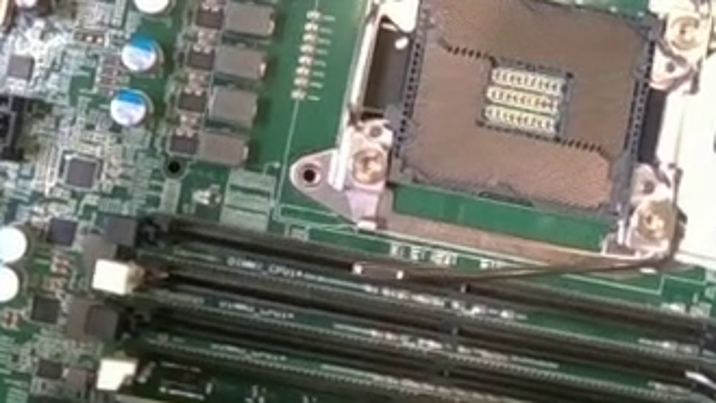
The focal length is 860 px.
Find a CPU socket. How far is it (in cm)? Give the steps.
Location: (545, 90)
Endpoints: (353, 67), (714, 137)
Span in the image = sqrt((714 - 353)^2 + (137 - 67)^2) = 368 px
Real span: about 8.7 cm
Distance = focal length * real span / span in the image = 860 * 8.7 / 368 = 20.3 cm
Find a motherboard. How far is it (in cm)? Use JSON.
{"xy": [569, 144], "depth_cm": 21.0}
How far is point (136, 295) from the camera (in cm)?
20.1
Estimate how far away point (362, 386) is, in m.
0.207
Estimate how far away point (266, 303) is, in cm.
20.6
